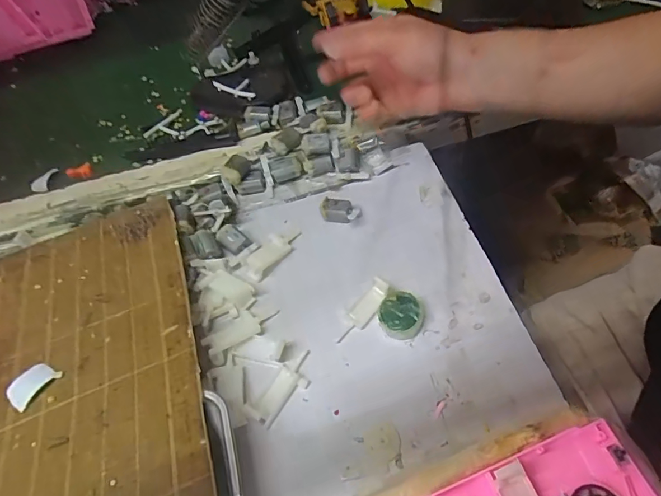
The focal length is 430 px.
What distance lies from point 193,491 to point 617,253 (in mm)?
969

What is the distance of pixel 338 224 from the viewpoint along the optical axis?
1.281 ft

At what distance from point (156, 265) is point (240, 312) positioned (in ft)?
0.248

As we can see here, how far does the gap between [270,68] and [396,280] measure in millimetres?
340

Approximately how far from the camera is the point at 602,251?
89.8 centimetres

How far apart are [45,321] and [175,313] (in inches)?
4.11

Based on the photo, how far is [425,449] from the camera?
0.899 feet

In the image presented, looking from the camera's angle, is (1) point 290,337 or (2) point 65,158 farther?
(2) point 65,158

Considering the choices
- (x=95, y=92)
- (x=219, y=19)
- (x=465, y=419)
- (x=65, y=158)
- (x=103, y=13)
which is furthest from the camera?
(x=103, y=13)

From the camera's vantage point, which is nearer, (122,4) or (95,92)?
(95,92)

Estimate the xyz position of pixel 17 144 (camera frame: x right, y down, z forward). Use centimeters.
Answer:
(-36.0, -12.0, 52.5)

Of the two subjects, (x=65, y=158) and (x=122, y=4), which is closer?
(x=65, y=158)

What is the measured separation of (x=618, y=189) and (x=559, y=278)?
269 millimetres

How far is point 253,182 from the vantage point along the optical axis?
1.379ft

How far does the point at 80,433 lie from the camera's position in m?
0.270

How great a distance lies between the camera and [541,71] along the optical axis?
0.341m

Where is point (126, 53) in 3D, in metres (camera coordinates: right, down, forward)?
(-0.289, -0.278, 0.639)

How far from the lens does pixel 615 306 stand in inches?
14.35

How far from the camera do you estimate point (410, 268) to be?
1.153 ft

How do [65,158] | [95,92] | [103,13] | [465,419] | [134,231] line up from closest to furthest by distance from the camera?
[465,419] → [134,231] → [65,158] → [95,92] → [103,13]

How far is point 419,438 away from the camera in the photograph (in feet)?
0.916

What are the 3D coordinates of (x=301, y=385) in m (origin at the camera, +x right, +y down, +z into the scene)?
(-0.020, 0.099, 0.311)

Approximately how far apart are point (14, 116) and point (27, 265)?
0.286 m
